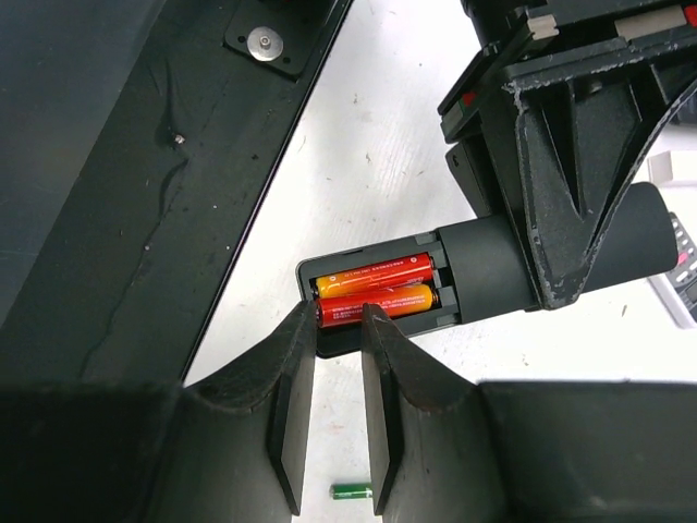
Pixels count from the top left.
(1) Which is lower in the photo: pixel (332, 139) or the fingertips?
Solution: the fingertips
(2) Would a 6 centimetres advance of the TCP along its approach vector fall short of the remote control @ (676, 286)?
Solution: yes
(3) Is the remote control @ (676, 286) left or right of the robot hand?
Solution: right
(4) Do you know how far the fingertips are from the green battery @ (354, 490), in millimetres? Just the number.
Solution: 253
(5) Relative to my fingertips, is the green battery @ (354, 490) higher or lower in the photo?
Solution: lower
